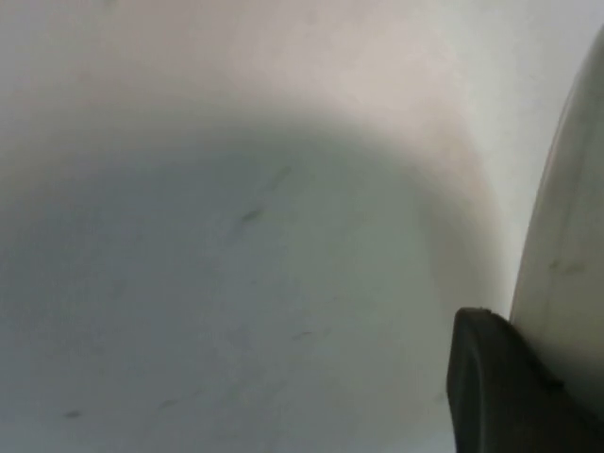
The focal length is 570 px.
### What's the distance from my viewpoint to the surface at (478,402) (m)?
The camera is 0.082 m from the surface at (478,402).

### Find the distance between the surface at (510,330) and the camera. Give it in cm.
I'd estimate 10.6 cm.

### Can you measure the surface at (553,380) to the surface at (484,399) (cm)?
Close to 2.3 cm.

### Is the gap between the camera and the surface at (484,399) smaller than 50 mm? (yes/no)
no

